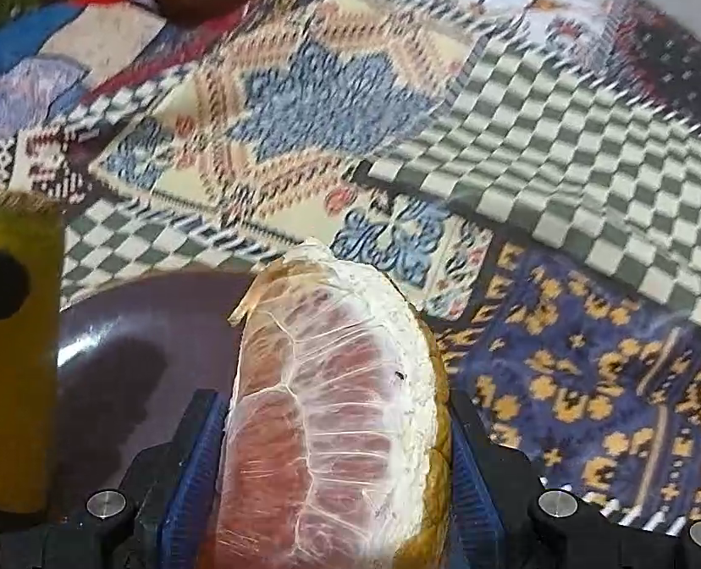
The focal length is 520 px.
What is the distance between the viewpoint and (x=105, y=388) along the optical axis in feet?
0.614

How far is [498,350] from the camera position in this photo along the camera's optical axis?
194mm

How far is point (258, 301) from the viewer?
135mm

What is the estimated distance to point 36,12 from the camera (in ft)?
2.600

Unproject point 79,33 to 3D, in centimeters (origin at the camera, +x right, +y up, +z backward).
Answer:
(-46.9, 43.9, -75.1)

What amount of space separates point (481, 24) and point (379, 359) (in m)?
0.333

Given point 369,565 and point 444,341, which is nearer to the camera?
point 369,565

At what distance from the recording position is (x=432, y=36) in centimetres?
34.9

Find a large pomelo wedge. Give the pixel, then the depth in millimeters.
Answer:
(324, 495), 89 millimeters

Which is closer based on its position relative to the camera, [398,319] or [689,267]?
[398,319]

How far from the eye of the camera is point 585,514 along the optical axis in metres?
0.072

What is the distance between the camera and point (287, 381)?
111mm

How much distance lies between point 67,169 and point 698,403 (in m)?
0.375

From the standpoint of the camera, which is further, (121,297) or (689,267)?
(689,267)

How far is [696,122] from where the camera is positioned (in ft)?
1.016

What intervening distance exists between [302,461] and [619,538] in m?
0.059

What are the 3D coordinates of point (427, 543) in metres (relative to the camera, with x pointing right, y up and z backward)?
(0.014, -0.045, -0.083)

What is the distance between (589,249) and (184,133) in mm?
253
